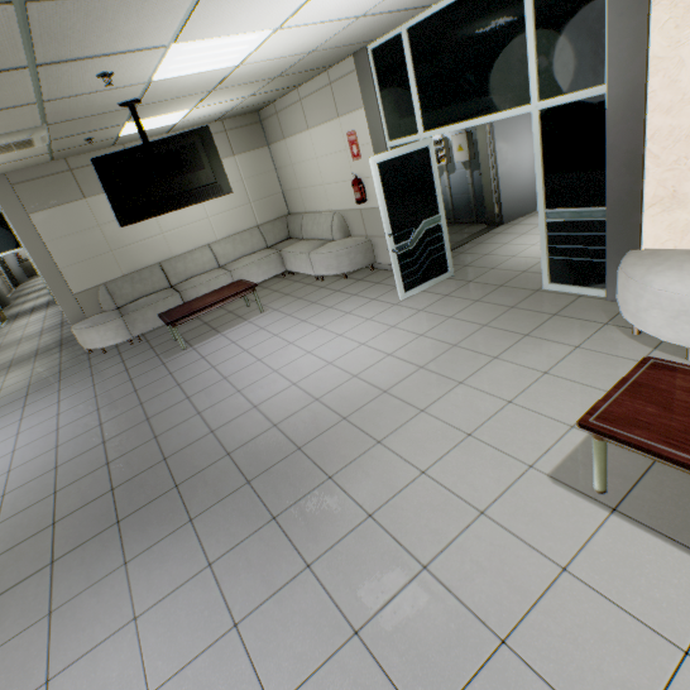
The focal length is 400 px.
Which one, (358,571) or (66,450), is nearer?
(358,571)

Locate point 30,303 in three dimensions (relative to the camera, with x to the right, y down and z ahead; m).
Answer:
(-12.23, -1.60, 15.12)

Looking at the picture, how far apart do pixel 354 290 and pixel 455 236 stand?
264cm

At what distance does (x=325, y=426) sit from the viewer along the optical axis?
3722mm

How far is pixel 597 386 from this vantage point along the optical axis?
3.31 m

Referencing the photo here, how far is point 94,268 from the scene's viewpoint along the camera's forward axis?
7.35 meters

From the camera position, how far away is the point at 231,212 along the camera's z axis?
8.54 m

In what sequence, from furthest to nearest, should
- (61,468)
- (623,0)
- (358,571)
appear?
1. (61,468)
2. (623,0)
3. (358,571)

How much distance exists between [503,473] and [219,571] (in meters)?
1.98

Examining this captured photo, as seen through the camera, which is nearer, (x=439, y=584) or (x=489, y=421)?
(x=439, y=584)

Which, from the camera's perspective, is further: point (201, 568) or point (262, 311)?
point (262, 311)

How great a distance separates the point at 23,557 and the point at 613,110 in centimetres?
620

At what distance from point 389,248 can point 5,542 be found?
16.7 feet

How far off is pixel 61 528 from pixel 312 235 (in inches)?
254

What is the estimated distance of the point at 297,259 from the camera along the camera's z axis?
7.94 meters

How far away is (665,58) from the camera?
3.17m

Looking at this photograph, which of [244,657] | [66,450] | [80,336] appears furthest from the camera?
[80,336]

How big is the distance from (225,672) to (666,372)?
296 centimetres

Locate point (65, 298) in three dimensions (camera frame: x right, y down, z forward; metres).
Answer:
(-5.16, -0.85, 7.18)

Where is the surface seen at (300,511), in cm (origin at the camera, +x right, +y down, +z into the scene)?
(-33, 119, 293)

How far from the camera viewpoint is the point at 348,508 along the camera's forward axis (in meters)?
2.85

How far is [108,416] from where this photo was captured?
5.01m

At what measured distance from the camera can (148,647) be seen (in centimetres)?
233
